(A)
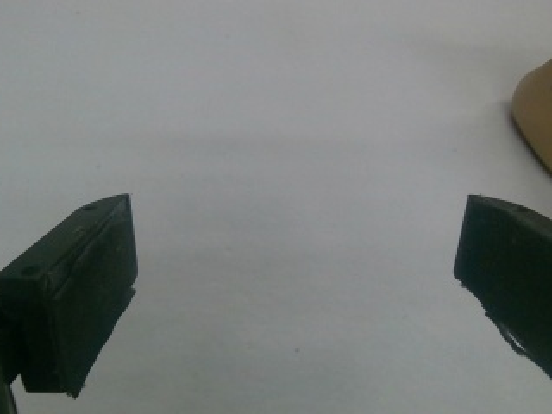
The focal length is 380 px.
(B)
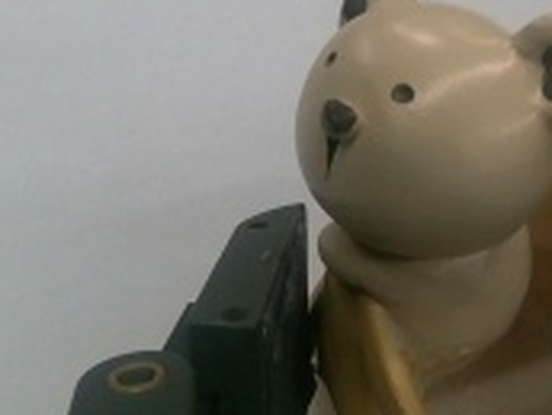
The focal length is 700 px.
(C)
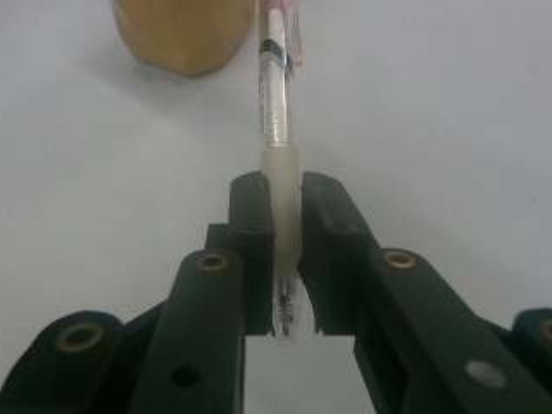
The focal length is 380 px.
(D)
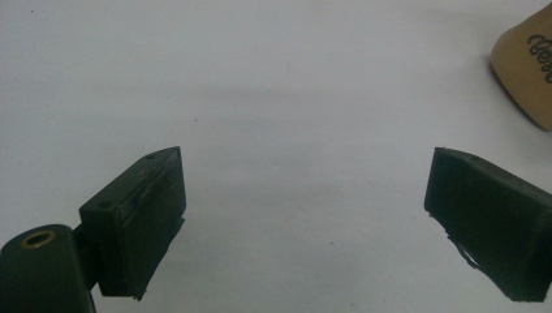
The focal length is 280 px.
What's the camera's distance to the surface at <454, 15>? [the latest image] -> Maybe 24.0 cm.
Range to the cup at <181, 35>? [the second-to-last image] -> 19.0 cm.
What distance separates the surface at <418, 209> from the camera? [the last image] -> Close to 14.2 cm.
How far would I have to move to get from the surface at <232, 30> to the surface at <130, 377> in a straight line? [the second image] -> I get 16.1 cm.
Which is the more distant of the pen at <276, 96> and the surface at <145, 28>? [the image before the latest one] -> That would be the surface at <145, 28>.
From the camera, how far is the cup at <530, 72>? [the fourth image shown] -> The depth is 17.4 cm.
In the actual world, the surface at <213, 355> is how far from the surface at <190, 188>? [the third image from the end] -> Around 11.3 cm.
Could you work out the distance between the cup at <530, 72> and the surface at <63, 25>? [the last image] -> It's about 28.9 cm.
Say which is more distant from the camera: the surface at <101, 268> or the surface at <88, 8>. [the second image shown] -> The surface at <88, 8>, by depth.
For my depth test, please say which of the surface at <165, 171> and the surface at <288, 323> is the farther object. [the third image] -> Probably the surface at <165, 171>.
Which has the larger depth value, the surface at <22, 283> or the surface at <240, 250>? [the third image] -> the surface at <22, 283>
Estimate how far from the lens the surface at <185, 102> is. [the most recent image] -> Depth: 15.5 cm.
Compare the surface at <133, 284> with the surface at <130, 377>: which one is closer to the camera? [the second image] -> That's the surface at <130, 377>.
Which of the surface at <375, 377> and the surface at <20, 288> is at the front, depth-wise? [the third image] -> Closer: the surface at <375, 377>
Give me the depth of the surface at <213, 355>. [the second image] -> Maybe 7.2 cm.
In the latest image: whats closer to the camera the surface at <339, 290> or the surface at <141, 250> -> The surface at <141, 250> is the nearer one.
